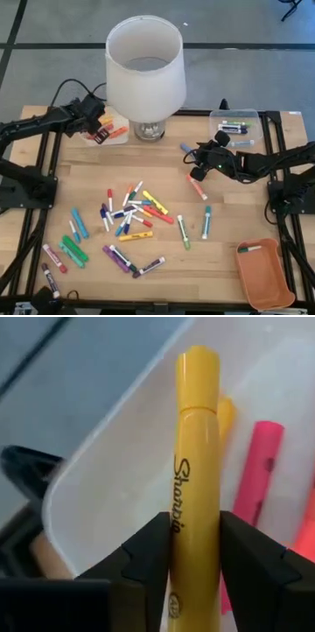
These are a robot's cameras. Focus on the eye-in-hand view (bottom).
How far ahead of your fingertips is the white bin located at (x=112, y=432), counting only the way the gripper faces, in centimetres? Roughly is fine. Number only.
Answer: 4
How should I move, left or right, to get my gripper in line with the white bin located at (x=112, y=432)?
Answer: left
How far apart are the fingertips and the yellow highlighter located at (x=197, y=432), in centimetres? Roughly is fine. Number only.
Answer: 4
